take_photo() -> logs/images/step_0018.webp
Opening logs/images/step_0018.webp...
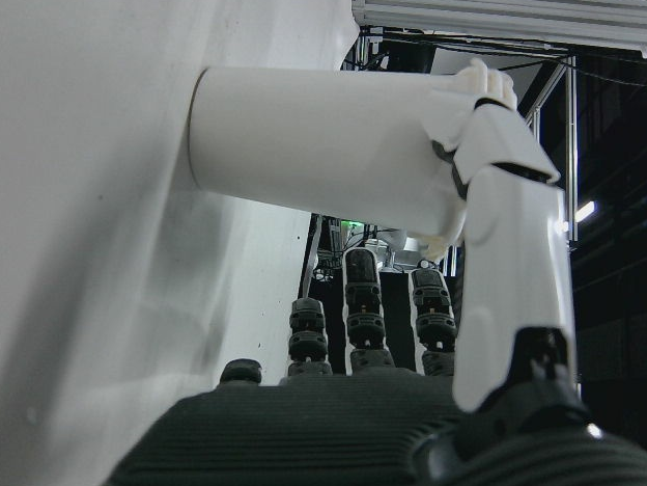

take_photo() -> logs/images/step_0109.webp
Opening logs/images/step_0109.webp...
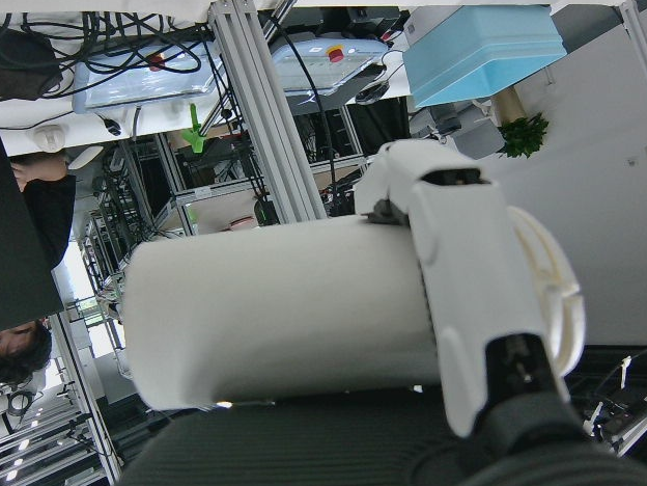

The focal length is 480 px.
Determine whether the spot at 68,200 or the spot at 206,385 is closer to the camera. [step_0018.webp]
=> The spot at 68,200 is nearer the lens.
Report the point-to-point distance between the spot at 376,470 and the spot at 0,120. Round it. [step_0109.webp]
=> They're about 44 inches apart.
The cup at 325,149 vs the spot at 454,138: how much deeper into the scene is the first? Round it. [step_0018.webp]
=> The cup at 325,149 sits 2 inches further back.
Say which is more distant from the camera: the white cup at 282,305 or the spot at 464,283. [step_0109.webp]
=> The more distant is the white cup at 282,305.
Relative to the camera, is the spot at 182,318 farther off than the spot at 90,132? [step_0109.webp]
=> no
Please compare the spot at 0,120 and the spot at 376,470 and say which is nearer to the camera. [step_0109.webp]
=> The spot at 376,470 is closest.
